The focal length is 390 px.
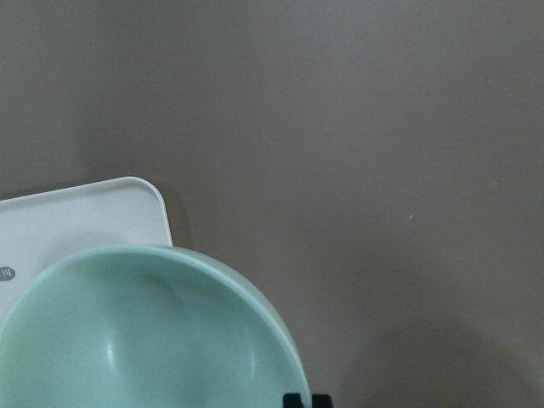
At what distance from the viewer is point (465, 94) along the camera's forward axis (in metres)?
0.35

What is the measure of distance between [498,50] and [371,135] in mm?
131

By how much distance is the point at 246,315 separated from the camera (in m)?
0.21

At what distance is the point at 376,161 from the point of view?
1.211 feet

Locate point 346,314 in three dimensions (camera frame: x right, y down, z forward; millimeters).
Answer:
(72, 109, 385)

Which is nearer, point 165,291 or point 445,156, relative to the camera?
point 165,291

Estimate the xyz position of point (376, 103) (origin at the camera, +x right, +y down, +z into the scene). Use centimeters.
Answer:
(9.6, -9.2, 36.4)

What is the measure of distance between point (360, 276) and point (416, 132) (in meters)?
0.15

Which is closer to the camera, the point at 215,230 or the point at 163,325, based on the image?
the point at 163,325

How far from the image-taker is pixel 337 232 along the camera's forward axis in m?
0.38

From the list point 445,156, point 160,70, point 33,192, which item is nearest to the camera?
point 445,156

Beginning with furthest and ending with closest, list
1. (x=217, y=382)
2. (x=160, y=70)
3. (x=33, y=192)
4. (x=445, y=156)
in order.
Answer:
(x=33, y=192) > (x=160, y=70) > (x=445, y=156) > (x=217, y=382)

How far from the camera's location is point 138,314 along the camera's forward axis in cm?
20.8

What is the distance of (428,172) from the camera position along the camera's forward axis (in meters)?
0.36

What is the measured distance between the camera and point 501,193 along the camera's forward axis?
357 mm

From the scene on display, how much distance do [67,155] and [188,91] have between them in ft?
0.48

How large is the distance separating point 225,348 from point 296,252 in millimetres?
187

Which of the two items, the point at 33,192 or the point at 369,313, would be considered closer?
the point at 369,313

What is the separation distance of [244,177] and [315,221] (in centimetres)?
8.2

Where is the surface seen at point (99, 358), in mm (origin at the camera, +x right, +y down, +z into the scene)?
(-90, 81, 204)

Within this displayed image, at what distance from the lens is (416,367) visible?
38.0cm

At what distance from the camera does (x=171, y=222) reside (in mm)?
400

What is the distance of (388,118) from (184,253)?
9.57 inches
